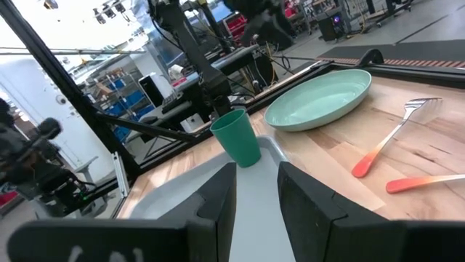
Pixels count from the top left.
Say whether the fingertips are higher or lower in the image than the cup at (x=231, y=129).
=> Lower
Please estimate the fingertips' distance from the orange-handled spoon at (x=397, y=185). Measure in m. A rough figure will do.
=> 0.25
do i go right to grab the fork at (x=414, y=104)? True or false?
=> True
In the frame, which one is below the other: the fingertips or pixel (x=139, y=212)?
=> Pixel (x=139, y=212)
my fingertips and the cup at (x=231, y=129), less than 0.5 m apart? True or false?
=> True
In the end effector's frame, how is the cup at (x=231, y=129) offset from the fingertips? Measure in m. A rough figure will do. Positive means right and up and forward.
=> -0.02, -0.10, 0.33
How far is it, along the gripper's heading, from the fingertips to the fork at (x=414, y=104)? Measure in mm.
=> 297
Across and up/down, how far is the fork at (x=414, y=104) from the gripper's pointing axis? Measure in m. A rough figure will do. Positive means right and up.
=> 0.30, -0.04
